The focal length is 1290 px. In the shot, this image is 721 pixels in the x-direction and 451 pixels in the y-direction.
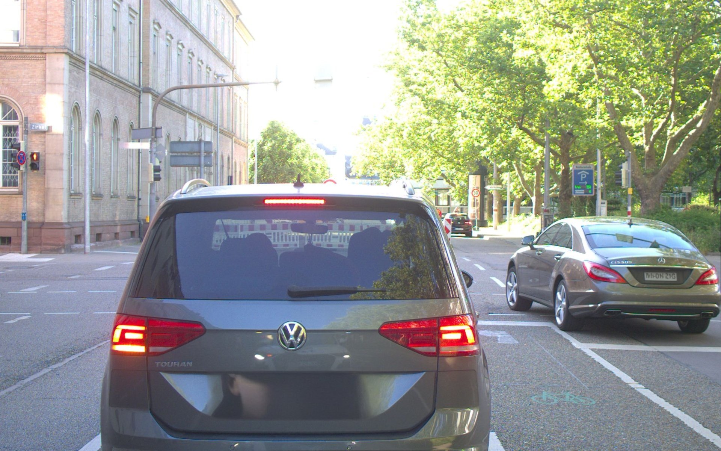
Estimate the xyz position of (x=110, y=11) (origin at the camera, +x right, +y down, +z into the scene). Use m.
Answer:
(-8.36, -7.02, 43.36)

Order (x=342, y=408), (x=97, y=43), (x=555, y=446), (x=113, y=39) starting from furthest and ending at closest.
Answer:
(x=113, y=39), (x=97, y=43), (x=555, y=446), (x=342, y=408)

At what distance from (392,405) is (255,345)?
0.63 meters

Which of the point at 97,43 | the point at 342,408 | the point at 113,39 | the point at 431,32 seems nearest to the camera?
the point at 342,408

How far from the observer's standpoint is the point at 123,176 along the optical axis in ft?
148

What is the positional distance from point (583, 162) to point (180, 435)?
74202 mm

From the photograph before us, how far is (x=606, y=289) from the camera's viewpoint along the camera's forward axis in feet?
48.8

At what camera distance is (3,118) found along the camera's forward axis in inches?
1502

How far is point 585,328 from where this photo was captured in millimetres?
15686

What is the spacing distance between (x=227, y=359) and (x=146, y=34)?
4543 centimetres

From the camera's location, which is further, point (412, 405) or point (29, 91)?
point (29, 91)

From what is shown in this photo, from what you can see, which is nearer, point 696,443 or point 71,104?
point 696,443

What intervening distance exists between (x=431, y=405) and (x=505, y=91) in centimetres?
5450

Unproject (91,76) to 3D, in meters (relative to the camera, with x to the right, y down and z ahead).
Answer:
(-8.32, -4.48, 40.07)

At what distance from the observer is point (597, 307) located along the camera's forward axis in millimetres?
14932

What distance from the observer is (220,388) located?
5353 millimetres

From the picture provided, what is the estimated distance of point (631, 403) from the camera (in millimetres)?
10210

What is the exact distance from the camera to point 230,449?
526 cm

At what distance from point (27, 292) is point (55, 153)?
16.2m

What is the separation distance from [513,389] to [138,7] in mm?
38924

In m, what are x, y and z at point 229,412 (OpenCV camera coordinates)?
(-0.53, 0.79, 5.32)

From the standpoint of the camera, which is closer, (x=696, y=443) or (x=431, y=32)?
(x=696, y=443)

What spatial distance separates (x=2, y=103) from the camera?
125 ft
